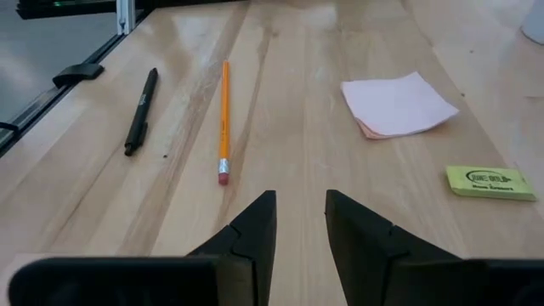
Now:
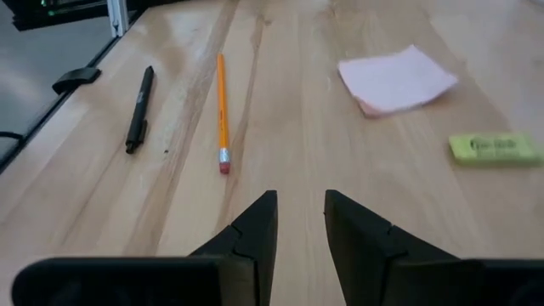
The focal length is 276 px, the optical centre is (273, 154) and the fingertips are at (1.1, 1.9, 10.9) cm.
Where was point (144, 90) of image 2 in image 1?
[147, 92]
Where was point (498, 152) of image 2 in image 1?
[492, 187]
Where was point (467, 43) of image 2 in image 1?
[467, 76]
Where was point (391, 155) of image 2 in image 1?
[388, 179]
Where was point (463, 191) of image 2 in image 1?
[457, 221]
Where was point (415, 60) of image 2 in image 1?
[417, 87]
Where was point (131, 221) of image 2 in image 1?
[126, 223]
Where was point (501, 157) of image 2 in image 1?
[495, 192]
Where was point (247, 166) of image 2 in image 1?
[246, 177]
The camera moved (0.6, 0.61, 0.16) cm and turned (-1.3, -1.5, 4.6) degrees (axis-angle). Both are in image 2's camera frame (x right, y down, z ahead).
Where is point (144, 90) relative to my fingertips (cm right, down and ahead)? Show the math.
In image 1: (147, 92)
Lens distortion: small
Corrected for the turn = (147, 92) rotated by (1.3, 1.5, -4.6) degrees = (150, 96)
Shift in x = 150 − 144 = 6 px, too small to triangulate
Depth ≈ 29.0 cm
Right of the camera = (x − centre x) × depth ÷ focal length = (144 − 273) × 29.0 ÷ 276 = -13.6 cm
Down from the camera = (y − centre y) × depth ÷ focal length = (90 − 154) × 29.0 ÷ 276 = -6.7 cm
Offset = (right, down, depth) − fingertips = (-13.6, -6.7, 29.0) − (1.1, 1.9, 10.9) = (-14.7, -8.6, 18.1) cm
Between the fingers? no
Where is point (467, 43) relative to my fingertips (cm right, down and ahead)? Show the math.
In image 1: (467, 76)
Lens distortion: small
Corrected for the turn = (467, 76) rotated by (1.3, 1.5, -4.6) degrees = (472, 52)
Shift in y = 52 − 43 = 9 px, too small to triangulate
Depth ≈ 25.6 cm
Right of the camera ≈ 18.2 cm
Down from the camera ≈ -10.4 cm
Offset = (right, down, depth) − fingertips = (18.2, -10.4, 25.6) − (1.1, 1.9, 10.9) = (17.1, -12.3, 14.7) cm
Between the fingers? no
